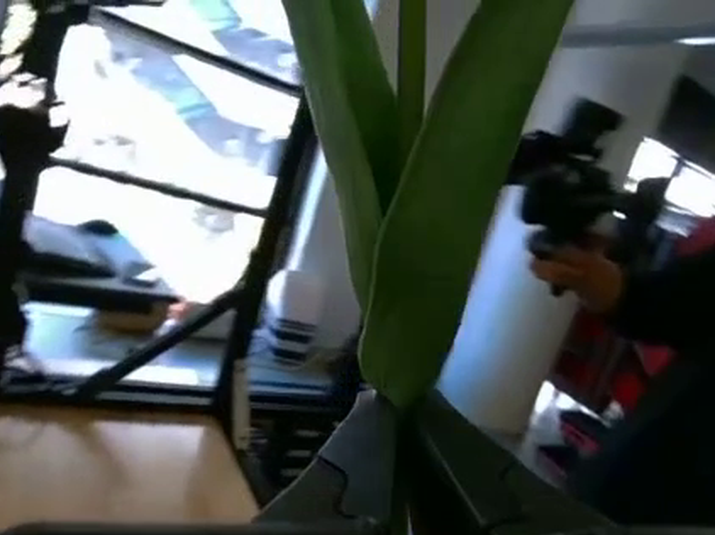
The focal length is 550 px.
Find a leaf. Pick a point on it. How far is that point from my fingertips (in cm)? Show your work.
Where the fingertips would meet: at (401, 406), depth ≈ 11.0 cm
Leaf: at (437, 219), depth ≈ 9.5 cm
Ahead = object depth - fingertip depth = 9.5 - 11.0 = -1.5 cm
Right of the fingertips ≈ 0.5 cm
Down from the fingertips ≈ -3.5 cm
Distance = √(ahead² + right² + down²) = √((-1.5)² + 0.5² + (-3.5)²) = 3.8 cm
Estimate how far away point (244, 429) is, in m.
0.89
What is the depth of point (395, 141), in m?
0.10
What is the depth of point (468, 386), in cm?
406.9
